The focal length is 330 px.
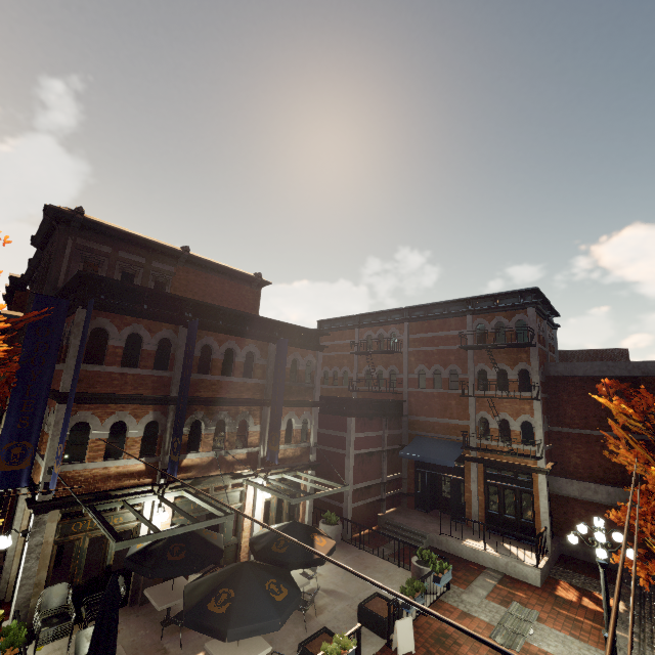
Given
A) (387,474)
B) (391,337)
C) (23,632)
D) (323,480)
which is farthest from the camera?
(391,337)

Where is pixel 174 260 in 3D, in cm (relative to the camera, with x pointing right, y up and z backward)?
(-872, 382, -1866)

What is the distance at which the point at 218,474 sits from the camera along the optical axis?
1235 centimetres

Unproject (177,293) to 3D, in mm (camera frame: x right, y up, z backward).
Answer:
(-8555, 1956, -18688)

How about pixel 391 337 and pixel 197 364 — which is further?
pixel 391 337

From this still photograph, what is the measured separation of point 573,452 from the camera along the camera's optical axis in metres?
16.3

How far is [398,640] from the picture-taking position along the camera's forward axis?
28.7 feet

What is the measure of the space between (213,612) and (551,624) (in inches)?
420

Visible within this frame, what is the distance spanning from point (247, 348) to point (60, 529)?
7806 millimetres

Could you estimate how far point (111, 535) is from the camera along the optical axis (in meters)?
7.62

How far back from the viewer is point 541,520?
1455 centimetres

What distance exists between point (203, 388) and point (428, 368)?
1302 centimetres

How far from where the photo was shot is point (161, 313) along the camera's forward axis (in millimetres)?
11266

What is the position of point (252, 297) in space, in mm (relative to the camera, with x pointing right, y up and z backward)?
(-5139, 2063, -22375)

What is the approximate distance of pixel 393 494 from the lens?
18.9m

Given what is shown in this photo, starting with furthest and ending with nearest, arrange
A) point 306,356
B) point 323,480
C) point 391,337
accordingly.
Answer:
point 391,337 → point 306,356 → point 323,480

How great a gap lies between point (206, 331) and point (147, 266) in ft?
25.9

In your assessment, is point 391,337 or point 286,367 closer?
point 286,367

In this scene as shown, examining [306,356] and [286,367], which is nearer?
[286,367]

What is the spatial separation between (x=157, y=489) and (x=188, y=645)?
162 inches

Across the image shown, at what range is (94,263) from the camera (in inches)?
631

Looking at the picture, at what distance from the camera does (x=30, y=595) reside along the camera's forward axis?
8320 mm

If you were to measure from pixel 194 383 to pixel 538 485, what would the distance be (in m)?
15.6
